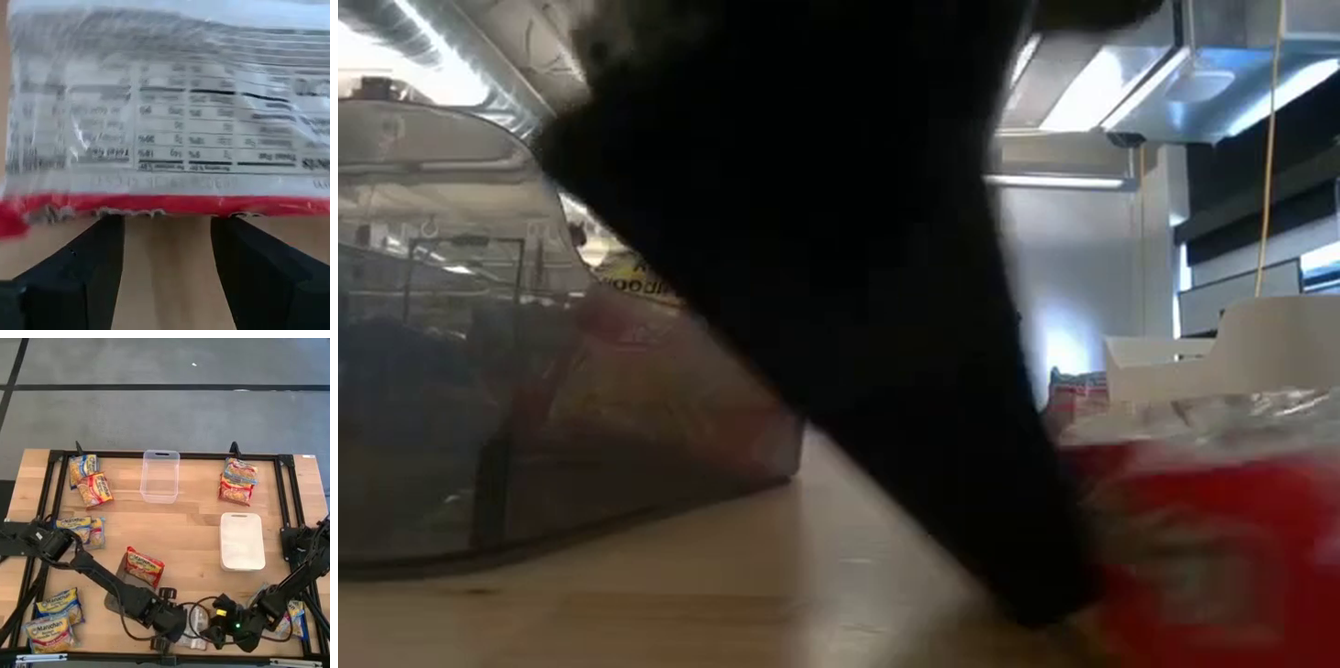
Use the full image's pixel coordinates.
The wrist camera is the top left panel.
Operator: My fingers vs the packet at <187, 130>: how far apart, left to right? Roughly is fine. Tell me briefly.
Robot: Approximately 5 mm to the right.
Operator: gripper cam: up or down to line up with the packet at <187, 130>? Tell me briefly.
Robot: In the picture, up.
